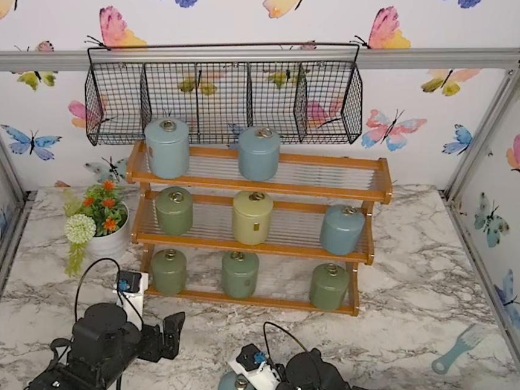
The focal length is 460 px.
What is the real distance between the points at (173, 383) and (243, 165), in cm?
45.1
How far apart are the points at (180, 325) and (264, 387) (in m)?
0.169
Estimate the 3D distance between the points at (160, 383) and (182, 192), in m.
0.383
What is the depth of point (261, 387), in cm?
71.8
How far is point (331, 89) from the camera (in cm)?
98.8
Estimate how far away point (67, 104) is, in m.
1.055
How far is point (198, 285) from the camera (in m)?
1.054
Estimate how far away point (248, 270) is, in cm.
95.8
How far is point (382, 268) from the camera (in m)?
1.087
